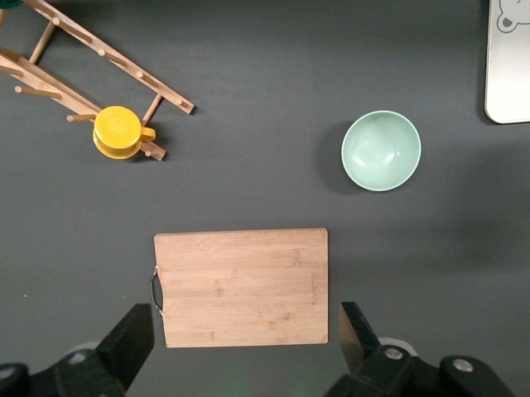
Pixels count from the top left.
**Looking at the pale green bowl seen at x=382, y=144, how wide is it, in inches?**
about 5.2 in

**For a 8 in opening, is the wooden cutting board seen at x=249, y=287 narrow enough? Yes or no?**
no

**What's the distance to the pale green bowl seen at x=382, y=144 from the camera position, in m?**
about 0.576 m

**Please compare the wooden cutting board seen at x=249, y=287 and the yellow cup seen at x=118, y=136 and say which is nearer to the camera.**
the yellow cup

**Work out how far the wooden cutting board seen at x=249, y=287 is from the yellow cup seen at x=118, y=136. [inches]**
about 14.1 in

